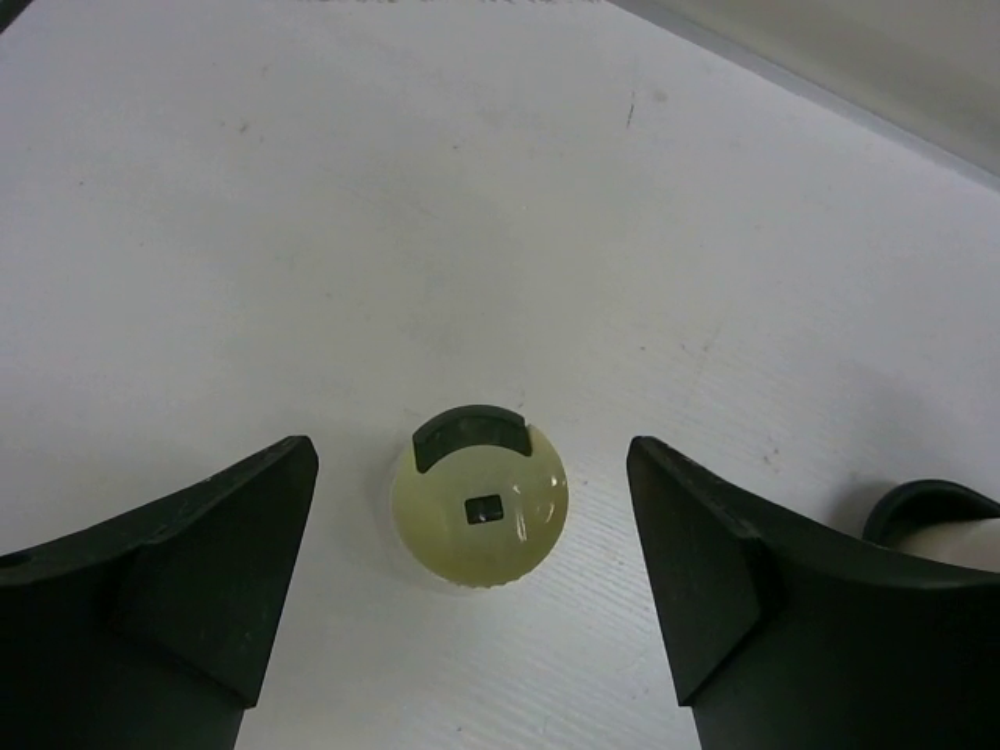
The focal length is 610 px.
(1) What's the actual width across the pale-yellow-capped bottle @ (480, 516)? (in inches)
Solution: 1.8
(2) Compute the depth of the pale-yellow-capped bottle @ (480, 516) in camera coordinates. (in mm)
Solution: 156
